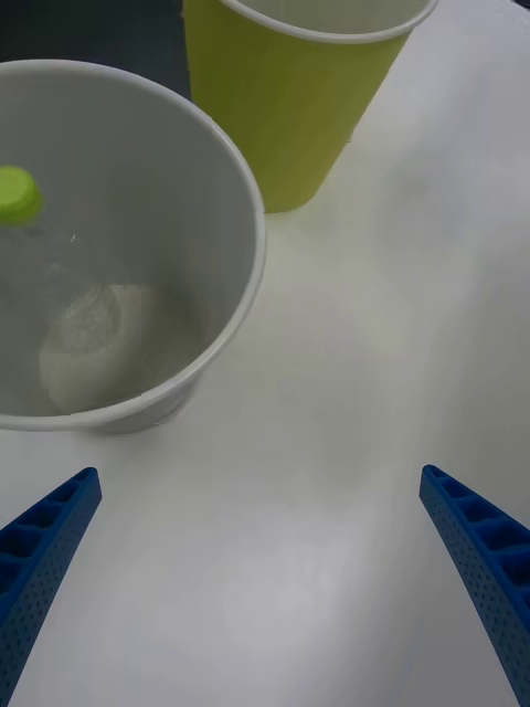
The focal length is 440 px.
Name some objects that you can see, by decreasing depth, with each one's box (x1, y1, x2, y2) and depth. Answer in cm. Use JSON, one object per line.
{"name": "clear plastic bottle", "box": [0, 167, 119, 378], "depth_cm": 38.3}
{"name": "yellow-green paper cup", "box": [184, 0, 437, 212], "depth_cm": 32.4}
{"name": "white bucket", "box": [0, 60, 265, 432], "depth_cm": 29.9}

